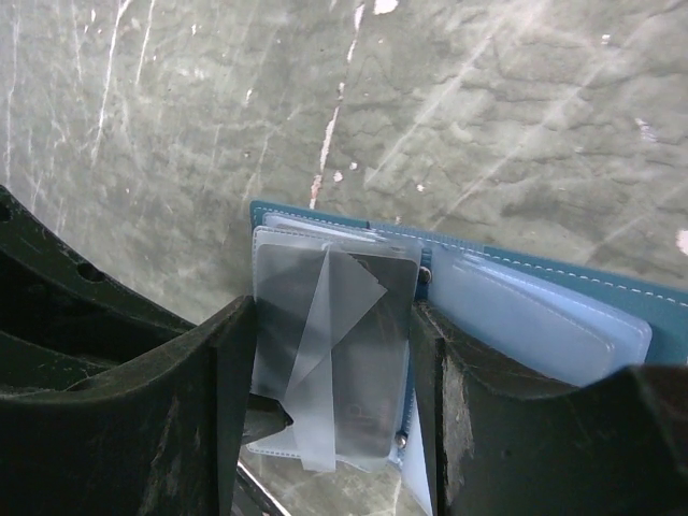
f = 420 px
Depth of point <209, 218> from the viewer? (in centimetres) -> About 22.2 centimetres.
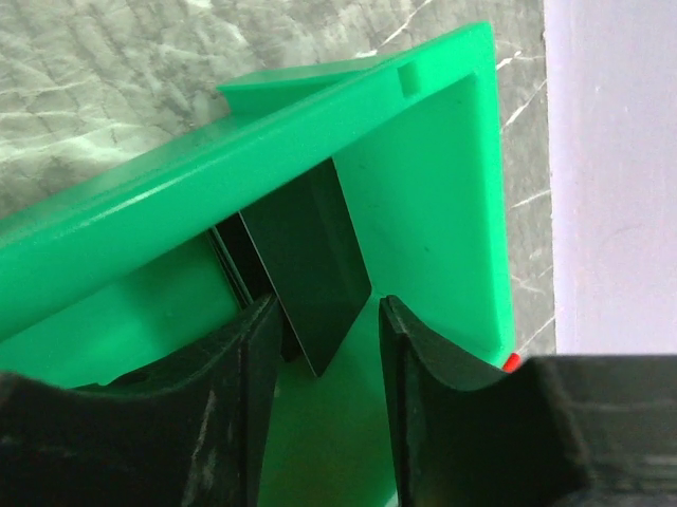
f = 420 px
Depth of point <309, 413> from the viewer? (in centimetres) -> About 15.1 centimetres.
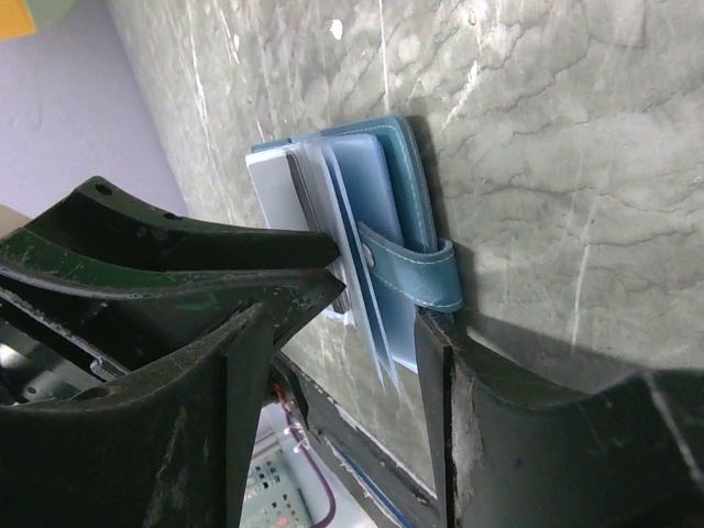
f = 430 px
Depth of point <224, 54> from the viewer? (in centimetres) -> About 25.9 centimetres.
